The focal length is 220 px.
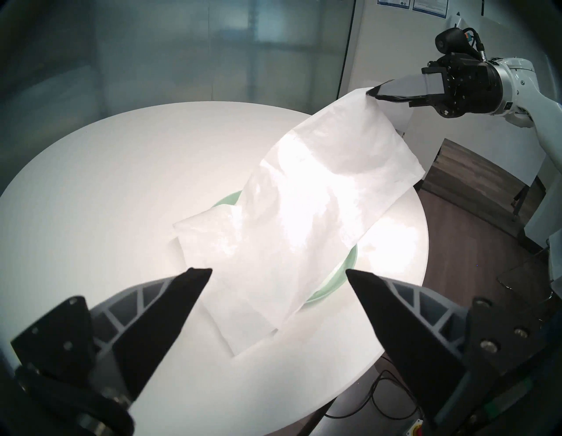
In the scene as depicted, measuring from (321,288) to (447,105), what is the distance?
0.871ft

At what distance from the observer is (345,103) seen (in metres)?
0.24

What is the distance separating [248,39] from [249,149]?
2.815 ft

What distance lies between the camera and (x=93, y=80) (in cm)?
57.8

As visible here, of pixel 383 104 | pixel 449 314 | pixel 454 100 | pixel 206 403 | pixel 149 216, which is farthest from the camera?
pixel 383 104

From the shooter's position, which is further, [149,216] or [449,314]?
[149,216]

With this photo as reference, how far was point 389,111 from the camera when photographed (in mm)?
1691

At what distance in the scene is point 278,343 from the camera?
0.588 feet

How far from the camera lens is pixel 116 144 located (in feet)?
1.46

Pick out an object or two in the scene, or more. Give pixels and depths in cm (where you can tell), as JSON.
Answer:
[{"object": "white napkin", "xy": [304, 213]}, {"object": "pale green plate", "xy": [337, 283], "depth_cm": 22.5}]

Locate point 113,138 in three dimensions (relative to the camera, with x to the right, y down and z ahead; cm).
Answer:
(-41.4, -19.9, 46.9)

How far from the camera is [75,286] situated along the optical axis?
0.19 m

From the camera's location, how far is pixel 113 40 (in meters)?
0.54

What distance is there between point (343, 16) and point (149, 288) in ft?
7.09

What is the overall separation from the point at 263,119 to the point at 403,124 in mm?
1619

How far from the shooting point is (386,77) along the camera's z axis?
1694 millimetres

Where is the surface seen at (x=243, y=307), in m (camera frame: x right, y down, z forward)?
(-0.035, 0.085, 0.198)

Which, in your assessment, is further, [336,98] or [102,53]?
[336,98]
